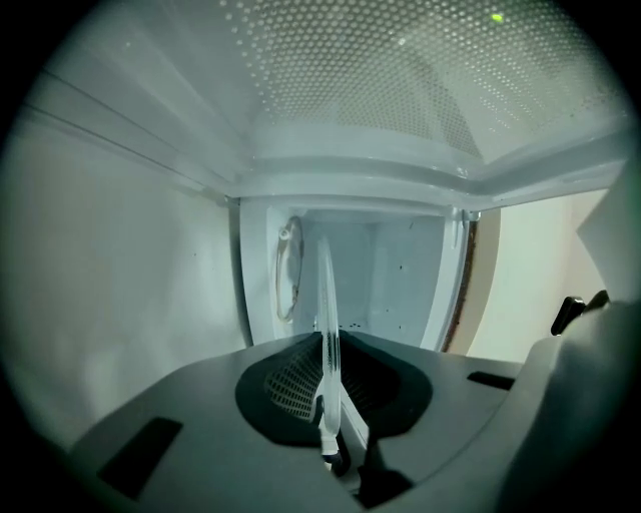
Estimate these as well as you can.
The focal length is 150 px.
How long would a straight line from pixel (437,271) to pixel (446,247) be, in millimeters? Straight line: 26 millimeters.
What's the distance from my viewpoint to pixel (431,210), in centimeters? Somewhere near 12.7 centimeters.
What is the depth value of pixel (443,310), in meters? Depth: 0.142 meters.
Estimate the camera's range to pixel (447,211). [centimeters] That's 12.5 centimeters.
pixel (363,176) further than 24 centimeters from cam no
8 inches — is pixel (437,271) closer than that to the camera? yes
